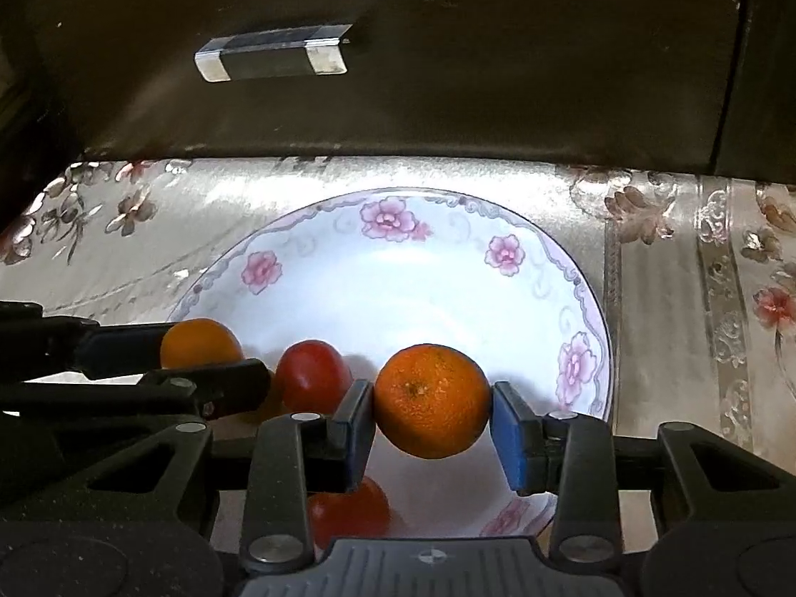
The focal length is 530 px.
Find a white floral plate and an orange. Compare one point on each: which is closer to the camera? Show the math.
White floral plate: pixel (383, 272), depth ≈ 23.5 cm
Orange: pixel (431, 394), depth ≈ 12.7 cm
Compare the depths: 12.7 < 23.5
Closer to the camera: orange
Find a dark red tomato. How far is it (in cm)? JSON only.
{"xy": [311, 372], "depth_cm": 18.1}
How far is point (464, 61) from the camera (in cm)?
23.5
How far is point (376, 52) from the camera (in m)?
0.243
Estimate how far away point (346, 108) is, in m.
0.271
